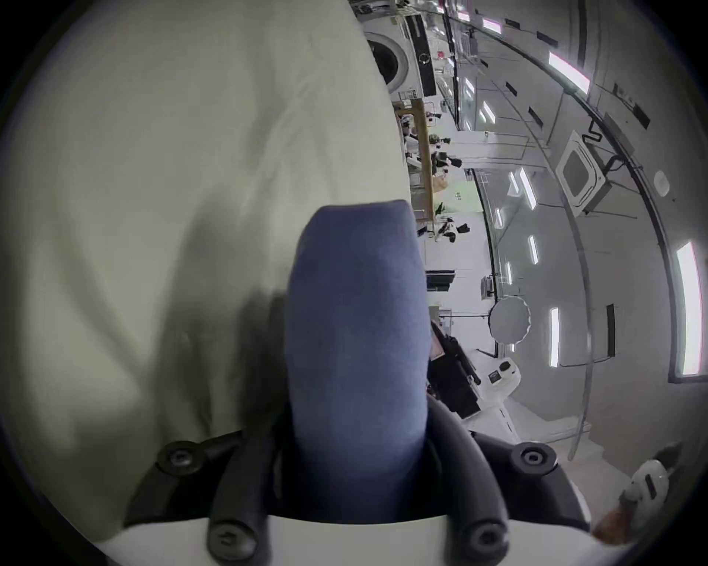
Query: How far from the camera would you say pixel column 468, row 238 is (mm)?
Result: approx. 5640 millimeters
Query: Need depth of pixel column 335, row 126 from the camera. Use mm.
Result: approx. 170 millimeters
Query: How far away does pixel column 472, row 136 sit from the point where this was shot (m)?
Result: approx. 4.939 meters
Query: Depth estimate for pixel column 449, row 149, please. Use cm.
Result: approx. 532.6 centimeters
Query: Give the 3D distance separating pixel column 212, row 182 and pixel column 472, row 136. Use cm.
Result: approx. 770.5 centimeters
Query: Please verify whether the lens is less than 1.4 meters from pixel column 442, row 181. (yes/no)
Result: no
